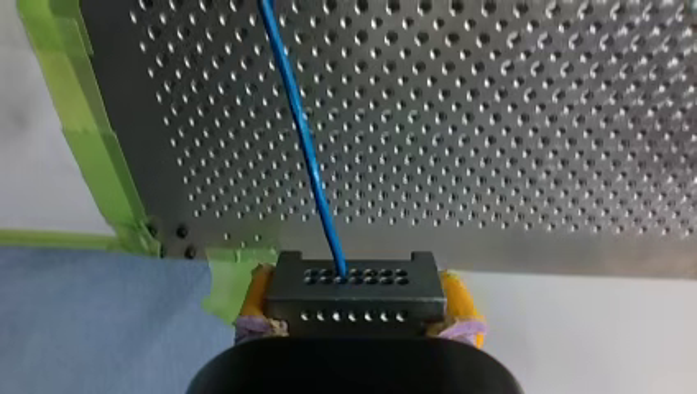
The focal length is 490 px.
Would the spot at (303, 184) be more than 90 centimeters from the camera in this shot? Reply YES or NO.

NO.

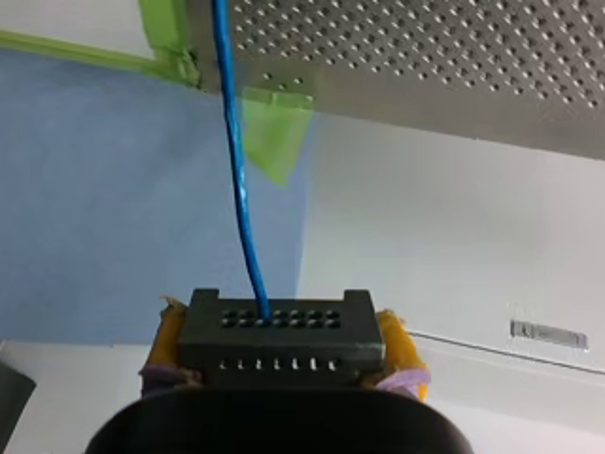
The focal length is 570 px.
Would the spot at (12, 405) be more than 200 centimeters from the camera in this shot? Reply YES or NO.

NO.

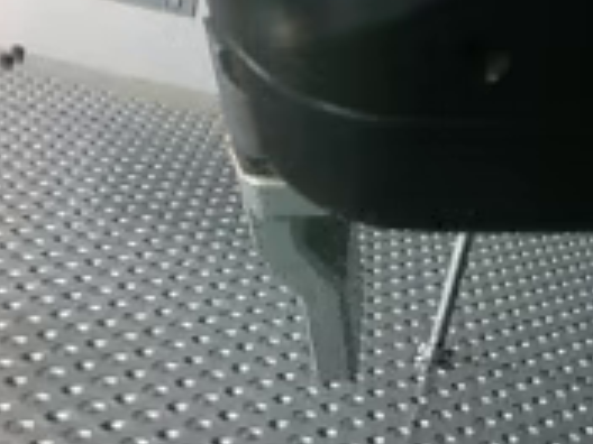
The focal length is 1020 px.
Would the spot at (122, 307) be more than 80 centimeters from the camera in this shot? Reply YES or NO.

NO.

